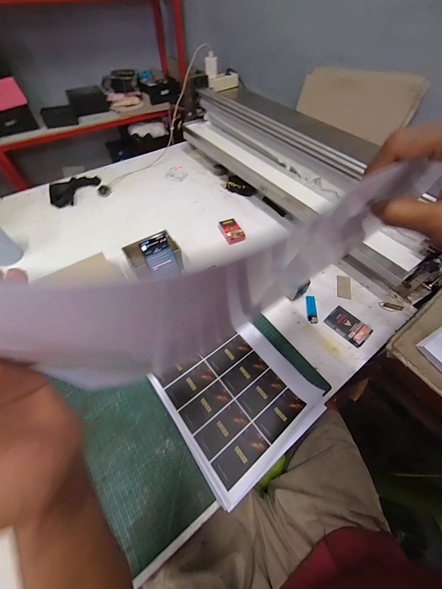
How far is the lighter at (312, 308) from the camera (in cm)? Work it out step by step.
Endpoints: (309, 295), (313, 323)
Actual size ≈ 7.9 cm
Apparent size = sqrt((313 - 309)^2 + (323 - 295)^2) = 28 px
Focal length ≈ 230 px
Distance from the camera = focal length * actual size / apparent size = 230 * 7.9 / 28 = 64.9 cm
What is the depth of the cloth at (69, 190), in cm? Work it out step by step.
Endpoints: (49, 199), (100, 182)
Actual size ≈ 21.5 cm
Apparent size = sqrt((100 - 49)^2 + (199 - 182)^2) = 54 px
Distance from the camera = focal length * actual size / apparent size = 230 * 21.5 / 54 = 91.6 cm
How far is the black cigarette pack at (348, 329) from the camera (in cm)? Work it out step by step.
Endpoints: (330, 312), (366, 340)
Actual size ≈ 11.8 cm
Apparent size = sqrt((366 - 330)^2 + (340 - 312)^2) = 46 px
Distance from the camera = focal length * actual size / apparent size = 230 * 11.8 / 46 = 59.0 cm
